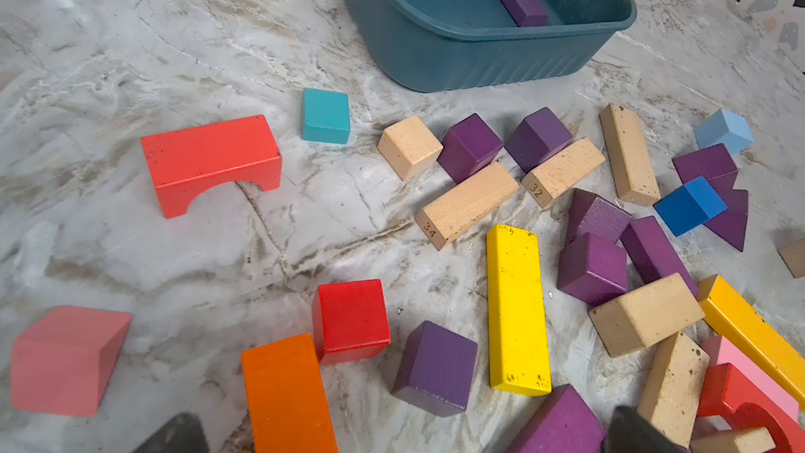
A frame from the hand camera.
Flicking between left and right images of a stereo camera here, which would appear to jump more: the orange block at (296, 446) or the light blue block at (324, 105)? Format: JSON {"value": "the orange block"}
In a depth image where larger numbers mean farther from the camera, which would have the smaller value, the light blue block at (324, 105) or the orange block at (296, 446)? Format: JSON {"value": "the orange block"}
